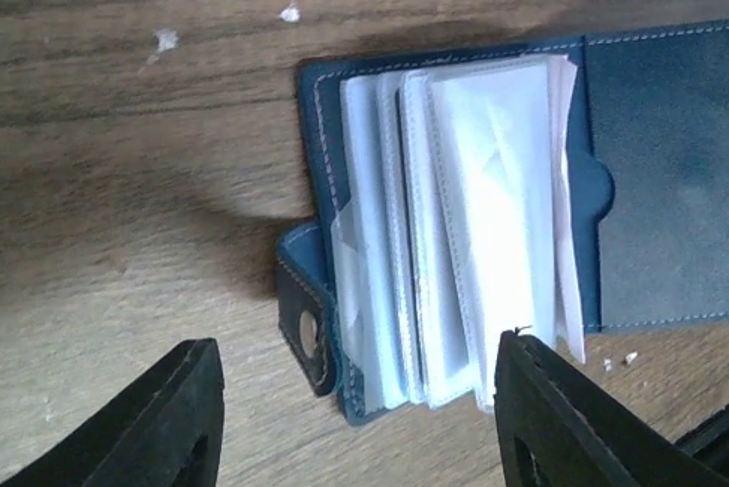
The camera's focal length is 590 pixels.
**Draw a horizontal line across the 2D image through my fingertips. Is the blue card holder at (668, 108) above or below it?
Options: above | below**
above

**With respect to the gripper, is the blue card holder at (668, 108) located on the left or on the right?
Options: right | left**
right

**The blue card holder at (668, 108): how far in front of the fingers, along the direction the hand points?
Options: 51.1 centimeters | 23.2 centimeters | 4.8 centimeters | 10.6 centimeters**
10.6 centimeters

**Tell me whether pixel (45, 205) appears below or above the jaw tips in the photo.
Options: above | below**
above

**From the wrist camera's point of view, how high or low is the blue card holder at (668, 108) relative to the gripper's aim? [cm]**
Up: 0.7 centimeters.

